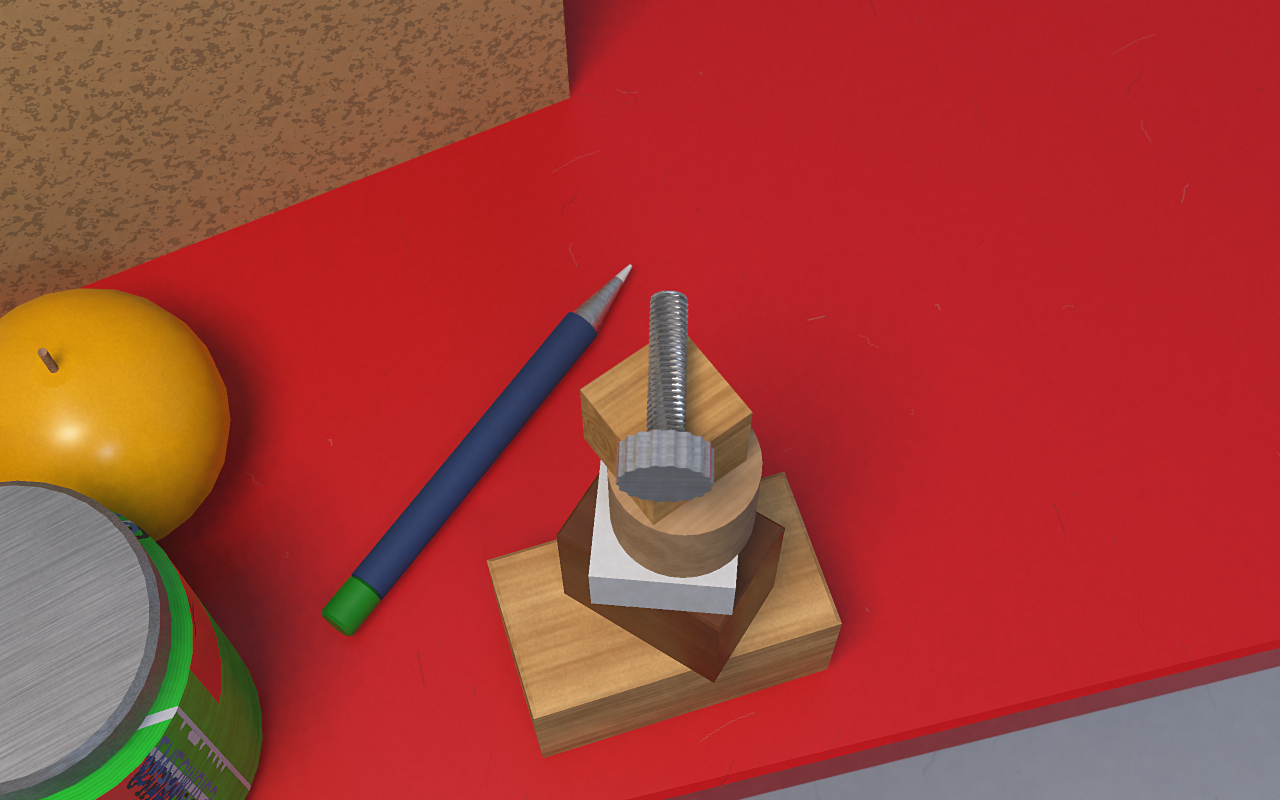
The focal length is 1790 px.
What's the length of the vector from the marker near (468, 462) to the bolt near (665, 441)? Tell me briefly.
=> Close to 193 millimeters.
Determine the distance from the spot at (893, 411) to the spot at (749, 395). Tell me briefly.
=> Just about 44 millimeters.
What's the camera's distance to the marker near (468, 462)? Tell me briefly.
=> It's about 529 millimeters away.
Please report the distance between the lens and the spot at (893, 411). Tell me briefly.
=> 548 millimeters, roughly.
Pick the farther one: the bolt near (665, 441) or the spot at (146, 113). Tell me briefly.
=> The spot at (146, 113) is further.
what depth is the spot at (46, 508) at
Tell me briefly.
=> Roughly 418 millimeters from the viewpoint.
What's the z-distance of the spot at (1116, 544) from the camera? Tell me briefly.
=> About 530 millimeters.
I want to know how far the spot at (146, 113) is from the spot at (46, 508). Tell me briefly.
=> My estimate is 140 millimeters.
